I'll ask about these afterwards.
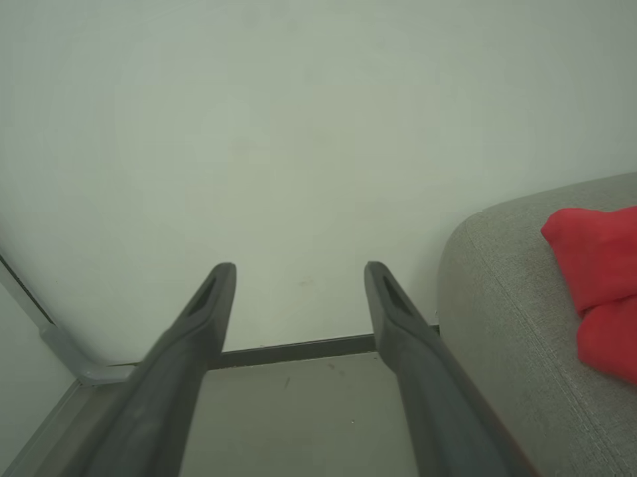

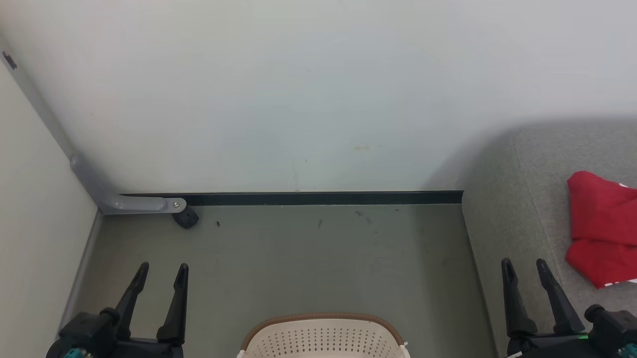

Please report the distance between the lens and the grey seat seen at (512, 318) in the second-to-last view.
11.6 inches

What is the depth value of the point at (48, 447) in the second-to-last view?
25.7 inches

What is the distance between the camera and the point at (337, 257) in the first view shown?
23.7 inches

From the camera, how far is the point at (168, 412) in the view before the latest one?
2.4 inches

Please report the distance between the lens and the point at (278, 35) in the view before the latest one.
17.6 inches

